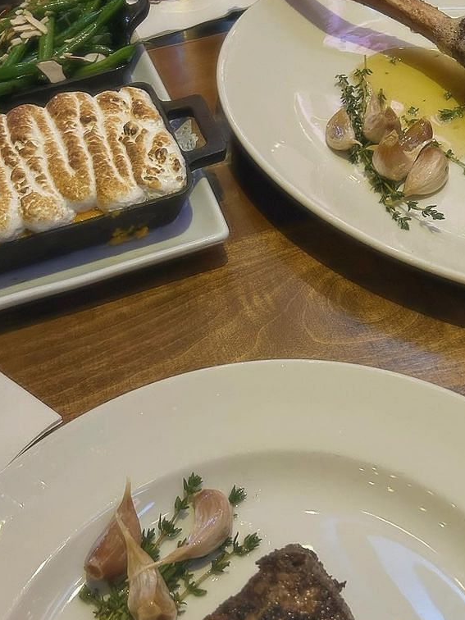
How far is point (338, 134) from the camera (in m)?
0.453
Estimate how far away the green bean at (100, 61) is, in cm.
50.0
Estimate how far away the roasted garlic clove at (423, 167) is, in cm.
43.0
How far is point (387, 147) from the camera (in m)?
0.447
